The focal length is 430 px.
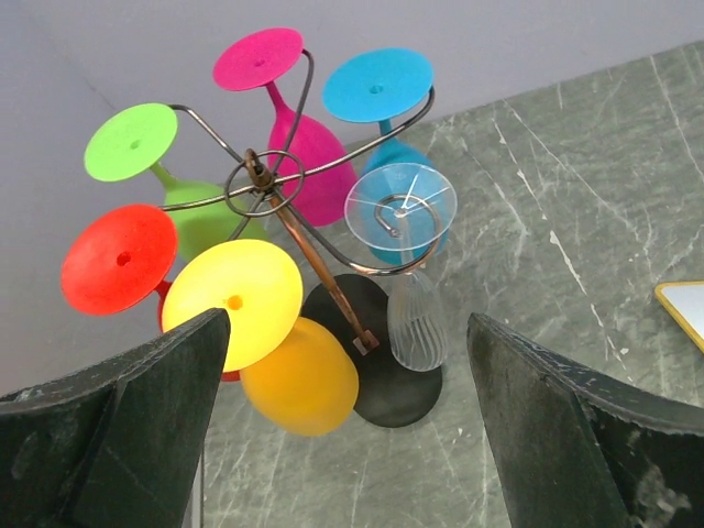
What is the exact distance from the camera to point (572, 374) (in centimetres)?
9.1

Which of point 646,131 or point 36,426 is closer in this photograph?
point 36,426

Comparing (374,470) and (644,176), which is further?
(644,176)

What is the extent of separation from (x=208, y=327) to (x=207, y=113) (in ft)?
1.969

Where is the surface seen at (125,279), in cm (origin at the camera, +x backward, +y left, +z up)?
(-24.9, 13.1, -0.8)

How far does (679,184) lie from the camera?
1.859ft

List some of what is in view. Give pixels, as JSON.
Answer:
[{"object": "clear wine glass", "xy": [416, 321]}, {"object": "wine glass rack", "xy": [265, 184]}]

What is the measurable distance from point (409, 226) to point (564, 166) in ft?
1.644

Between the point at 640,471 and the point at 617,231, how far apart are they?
0.581 m

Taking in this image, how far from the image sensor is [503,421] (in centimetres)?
11.7

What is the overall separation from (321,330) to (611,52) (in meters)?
0.691

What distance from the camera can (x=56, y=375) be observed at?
1.291 feet

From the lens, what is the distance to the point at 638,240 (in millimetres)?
540

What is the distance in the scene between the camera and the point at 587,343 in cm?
49.3

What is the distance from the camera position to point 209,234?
0.375m

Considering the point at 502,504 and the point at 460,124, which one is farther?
the point at 460,124

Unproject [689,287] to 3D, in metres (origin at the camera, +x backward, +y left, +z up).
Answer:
(-0.468, -0.372, -0.023)

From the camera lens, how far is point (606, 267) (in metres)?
0.532
